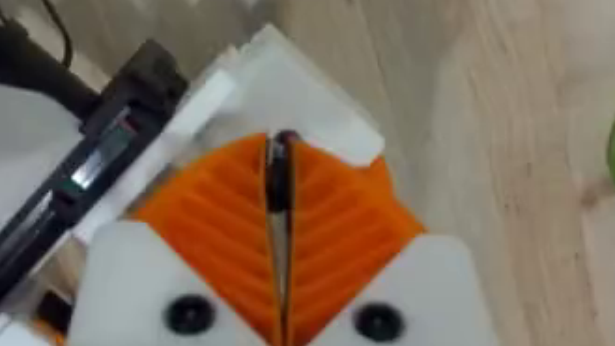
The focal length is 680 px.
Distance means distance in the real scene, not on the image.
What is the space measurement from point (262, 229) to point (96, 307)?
43 mm

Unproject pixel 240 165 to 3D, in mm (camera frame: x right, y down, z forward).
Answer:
(-18, -2, 178)

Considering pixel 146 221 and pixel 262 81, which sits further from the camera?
pixel 262 81

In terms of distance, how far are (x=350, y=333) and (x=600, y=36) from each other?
1.008 ft

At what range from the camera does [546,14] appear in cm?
37.2

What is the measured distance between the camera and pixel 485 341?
130mm

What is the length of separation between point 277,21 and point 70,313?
196 mm

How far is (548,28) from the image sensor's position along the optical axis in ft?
1.229

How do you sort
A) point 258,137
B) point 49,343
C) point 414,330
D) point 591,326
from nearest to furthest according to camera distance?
point 414,330 < point 258,137 < point 49,343 < point 591,326

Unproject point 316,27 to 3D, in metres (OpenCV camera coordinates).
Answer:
(0.005, -0.081, 0.376)

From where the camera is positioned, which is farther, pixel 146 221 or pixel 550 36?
pixel 550 36

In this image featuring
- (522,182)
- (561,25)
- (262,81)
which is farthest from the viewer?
(522,182)

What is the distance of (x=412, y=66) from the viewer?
38.4 cm

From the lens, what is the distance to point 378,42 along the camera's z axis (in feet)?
1.244

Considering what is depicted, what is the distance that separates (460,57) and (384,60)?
0.042m

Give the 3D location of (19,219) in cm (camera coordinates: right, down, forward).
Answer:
(-8.6, 1.4, 20.1)

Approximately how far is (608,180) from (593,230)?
0.034 metres

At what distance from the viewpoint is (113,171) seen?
199 millimetres

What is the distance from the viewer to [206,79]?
7.72 inches

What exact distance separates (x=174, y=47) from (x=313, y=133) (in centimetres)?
19.2

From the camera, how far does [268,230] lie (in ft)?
0.546

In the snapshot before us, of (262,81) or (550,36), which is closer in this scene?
(262,81)

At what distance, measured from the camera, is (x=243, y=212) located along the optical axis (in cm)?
16.9
